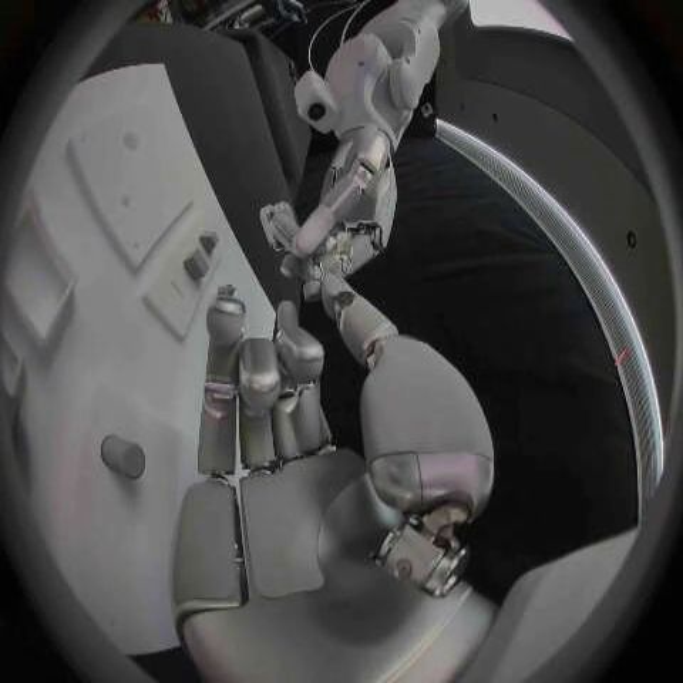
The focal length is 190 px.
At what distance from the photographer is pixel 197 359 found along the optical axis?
16.4 centimetres

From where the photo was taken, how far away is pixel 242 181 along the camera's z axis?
276 millimetres

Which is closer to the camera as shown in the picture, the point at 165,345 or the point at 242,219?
the point at 165,345

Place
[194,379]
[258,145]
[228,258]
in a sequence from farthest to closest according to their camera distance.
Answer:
[258,145]
[228,258]
[194,379]

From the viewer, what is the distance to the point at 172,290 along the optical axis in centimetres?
13.4

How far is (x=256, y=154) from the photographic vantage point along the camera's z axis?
1.088ft

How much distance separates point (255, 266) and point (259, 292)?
3.9cm

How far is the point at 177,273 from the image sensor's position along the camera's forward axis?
140mm

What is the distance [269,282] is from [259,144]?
29.3 cm

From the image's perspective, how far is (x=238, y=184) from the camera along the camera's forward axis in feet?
0.86

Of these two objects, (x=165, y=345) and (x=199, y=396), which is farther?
(x=199, y=396)

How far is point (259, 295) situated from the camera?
1.032ft

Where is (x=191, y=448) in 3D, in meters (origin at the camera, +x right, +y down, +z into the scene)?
(-0.134, 0.081, 0.133)

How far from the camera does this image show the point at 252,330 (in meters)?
0.28

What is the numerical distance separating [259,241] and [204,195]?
15.8cm

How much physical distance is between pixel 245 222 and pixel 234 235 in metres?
0.05

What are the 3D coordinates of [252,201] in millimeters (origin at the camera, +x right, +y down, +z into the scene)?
(-165, -217, 314)
